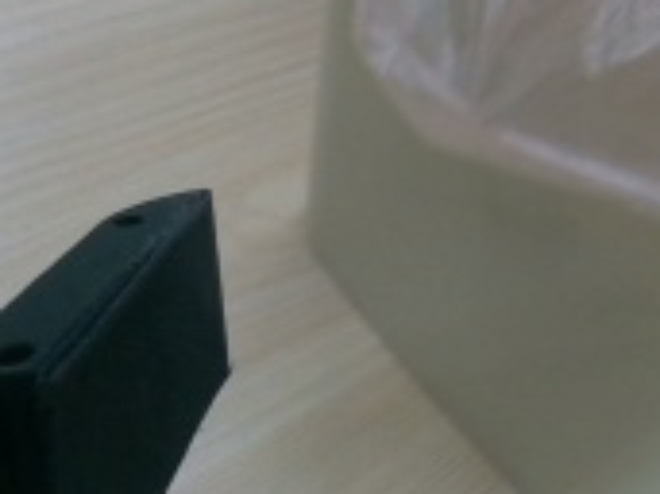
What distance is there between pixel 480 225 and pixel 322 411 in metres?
0.072

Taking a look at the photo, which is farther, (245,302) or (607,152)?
(245,302)

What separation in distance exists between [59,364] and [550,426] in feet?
0.495

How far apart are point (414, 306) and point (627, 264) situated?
0.077m

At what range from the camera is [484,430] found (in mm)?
221

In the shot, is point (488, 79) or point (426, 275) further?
point (426, 275)

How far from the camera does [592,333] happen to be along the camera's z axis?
0.171m

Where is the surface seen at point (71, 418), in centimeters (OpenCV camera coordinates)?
(-1.9, 1.3, 7.0)

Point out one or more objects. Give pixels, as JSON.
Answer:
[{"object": "thin clear bag", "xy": [565, 40]}]

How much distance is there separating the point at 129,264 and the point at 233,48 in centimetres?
24.7

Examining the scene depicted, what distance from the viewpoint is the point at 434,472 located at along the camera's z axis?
8.67 inches

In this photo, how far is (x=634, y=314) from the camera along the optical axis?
15.9 centimetres

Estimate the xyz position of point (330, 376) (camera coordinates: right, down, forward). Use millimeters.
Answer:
(1, 35, 234)

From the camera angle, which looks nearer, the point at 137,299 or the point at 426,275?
the point at 137,299

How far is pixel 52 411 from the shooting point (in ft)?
0.222

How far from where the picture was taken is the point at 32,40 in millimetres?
302

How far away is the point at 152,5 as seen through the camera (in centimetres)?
32.4

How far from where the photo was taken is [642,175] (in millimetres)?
138
